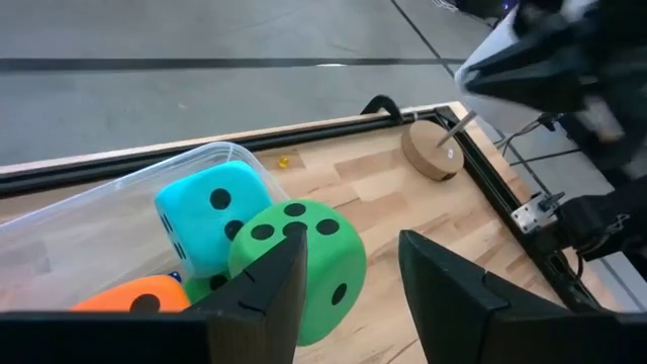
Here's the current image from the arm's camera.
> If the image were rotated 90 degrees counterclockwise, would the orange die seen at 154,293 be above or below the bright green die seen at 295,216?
Below
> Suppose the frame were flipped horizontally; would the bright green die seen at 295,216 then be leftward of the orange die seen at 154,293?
Yes
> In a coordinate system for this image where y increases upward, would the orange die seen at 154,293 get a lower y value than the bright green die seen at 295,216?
Yes
